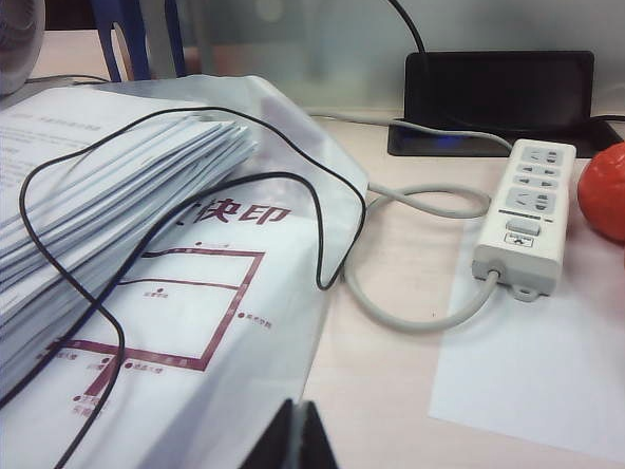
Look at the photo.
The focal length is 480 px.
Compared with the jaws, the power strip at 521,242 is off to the right.
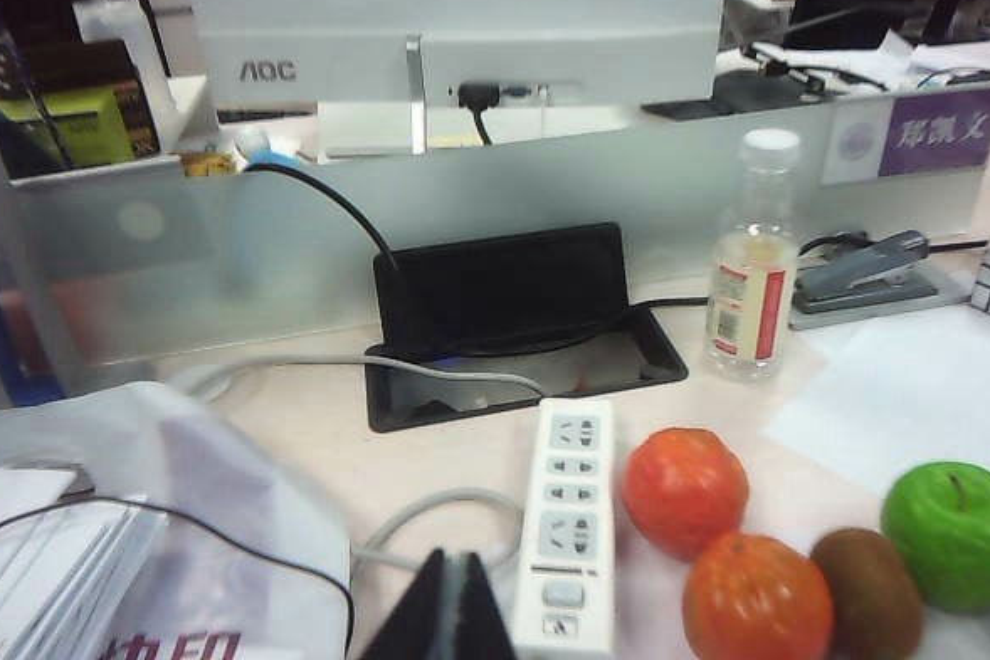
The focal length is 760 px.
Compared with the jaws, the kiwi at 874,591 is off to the right.
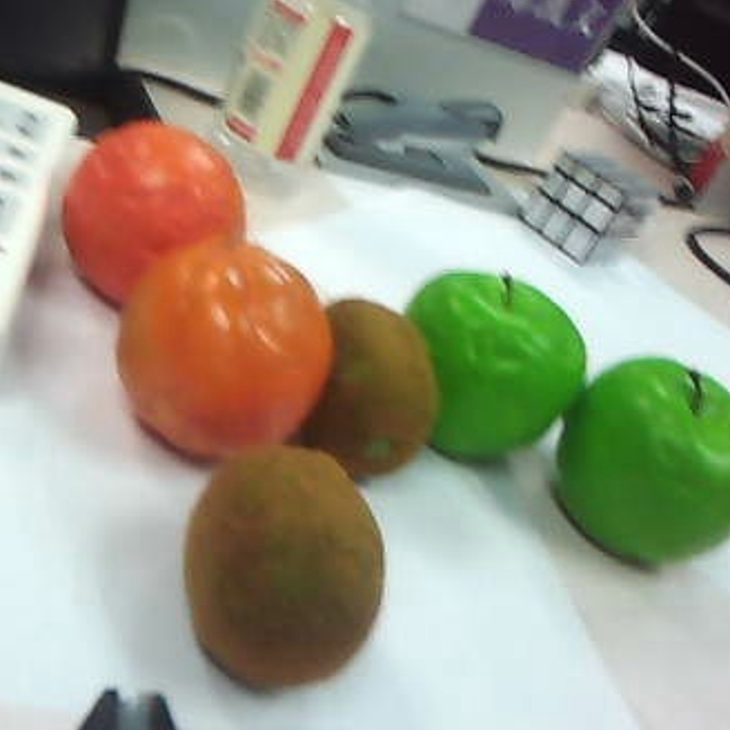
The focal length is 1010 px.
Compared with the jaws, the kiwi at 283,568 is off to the right.
